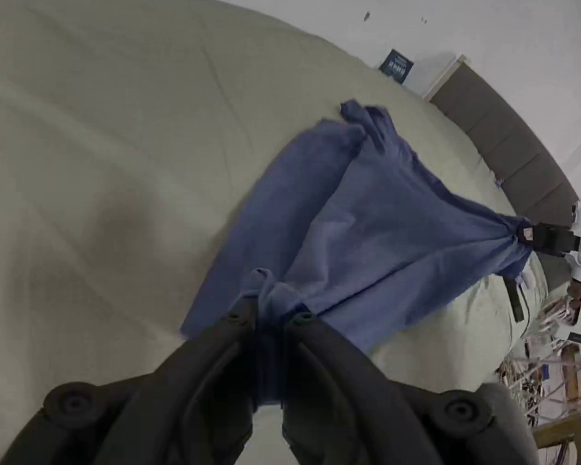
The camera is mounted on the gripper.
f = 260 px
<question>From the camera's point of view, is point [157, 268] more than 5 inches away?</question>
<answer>Yes</answer>
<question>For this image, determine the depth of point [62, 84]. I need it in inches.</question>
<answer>Approximately 7.3 inches</answer>
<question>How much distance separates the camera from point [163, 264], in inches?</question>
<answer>Approximately 7.1 inches</answer>
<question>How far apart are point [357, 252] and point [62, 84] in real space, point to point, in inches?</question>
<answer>Approximately 15.0 inches</answer>
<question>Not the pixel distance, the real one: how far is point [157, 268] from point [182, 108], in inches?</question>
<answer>Approximately 7.6 inches</answer>
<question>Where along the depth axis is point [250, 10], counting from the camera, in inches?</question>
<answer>Approximately 26.0 inches</answer>
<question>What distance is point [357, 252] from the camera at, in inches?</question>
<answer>Approximately 10.4 inches</answer>
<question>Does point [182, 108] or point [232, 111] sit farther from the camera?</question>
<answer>Point [232, 111]</answer>
